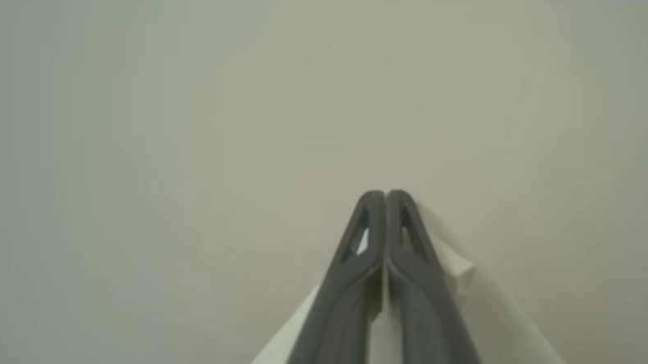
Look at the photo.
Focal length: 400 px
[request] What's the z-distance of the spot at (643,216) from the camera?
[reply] 0.299 m
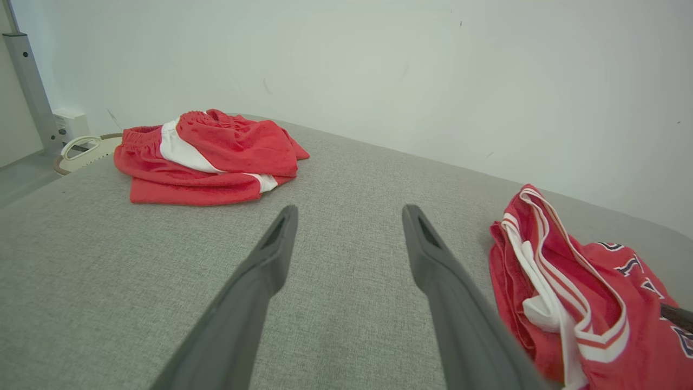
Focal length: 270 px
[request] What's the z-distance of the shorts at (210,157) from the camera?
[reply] 0.246 m
